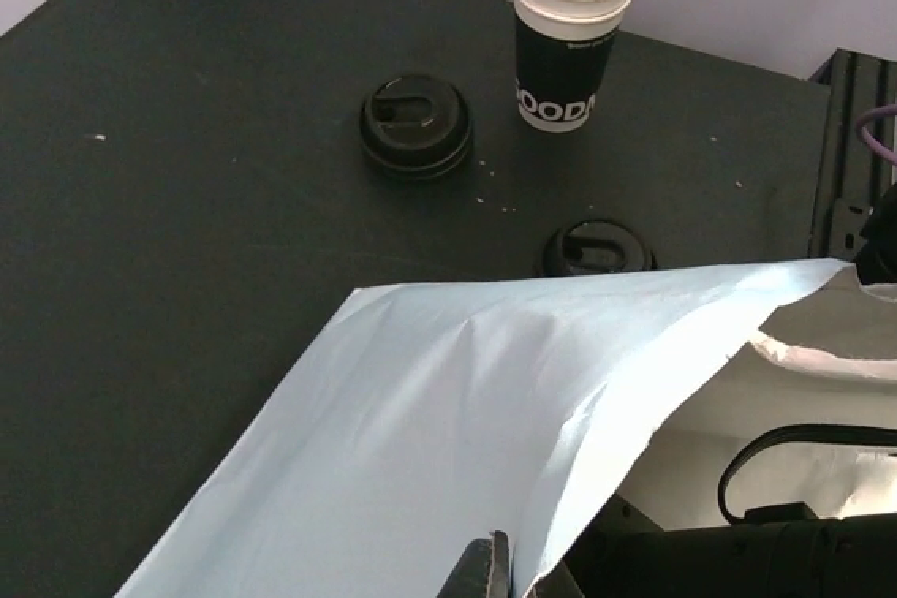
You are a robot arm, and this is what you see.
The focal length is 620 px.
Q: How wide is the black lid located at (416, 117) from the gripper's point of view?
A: 3.2 inches
